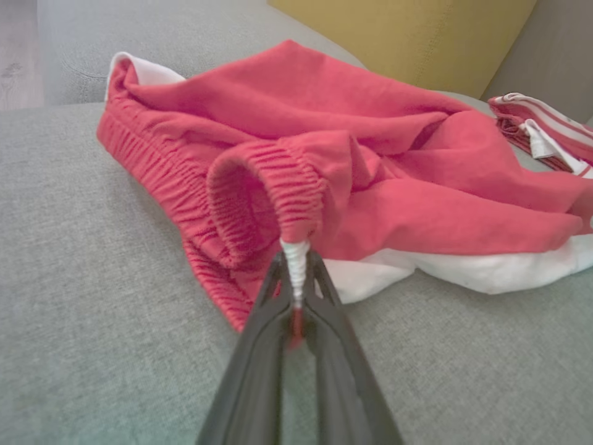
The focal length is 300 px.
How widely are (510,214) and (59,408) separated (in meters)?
0.189

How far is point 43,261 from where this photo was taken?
11.7 centimetres

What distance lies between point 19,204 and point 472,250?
8.18 inches

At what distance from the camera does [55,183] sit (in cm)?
15.1

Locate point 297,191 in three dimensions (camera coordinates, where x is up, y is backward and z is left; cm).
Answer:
(0.9, -8.9, 0.0)

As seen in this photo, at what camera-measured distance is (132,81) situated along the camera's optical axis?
0.138 meters

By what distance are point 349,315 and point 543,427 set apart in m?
0.089

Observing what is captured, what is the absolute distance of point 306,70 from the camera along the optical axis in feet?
0.501

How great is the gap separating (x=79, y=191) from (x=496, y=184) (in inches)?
8.55

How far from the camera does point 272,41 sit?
20.76 inches

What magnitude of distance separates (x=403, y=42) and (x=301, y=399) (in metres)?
0.696

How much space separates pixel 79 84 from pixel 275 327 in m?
0.444

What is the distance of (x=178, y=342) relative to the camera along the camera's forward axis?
10.5 cm

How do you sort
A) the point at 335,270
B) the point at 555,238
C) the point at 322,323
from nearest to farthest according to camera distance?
1. the point at 322,323
2. the point at 335,270
3. the point at 555,238

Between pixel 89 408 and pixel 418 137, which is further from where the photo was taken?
pixel 418 137

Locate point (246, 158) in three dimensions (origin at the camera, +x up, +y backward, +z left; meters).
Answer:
(0.019, -0.089, 0.015)

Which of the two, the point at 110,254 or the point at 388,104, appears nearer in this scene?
the point at 110,254

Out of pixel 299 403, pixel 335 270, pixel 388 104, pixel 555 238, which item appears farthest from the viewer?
pixel 388 104

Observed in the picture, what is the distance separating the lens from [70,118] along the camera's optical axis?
0.694 feet

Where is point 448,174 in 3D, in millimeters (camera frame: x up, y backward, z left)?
(27, -171, -86)

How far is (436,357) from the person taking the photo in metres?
0.123

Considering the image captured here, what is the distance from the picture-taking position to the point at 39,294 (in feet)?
0.351

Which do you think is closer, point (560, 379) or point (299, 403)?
point (299, 403)
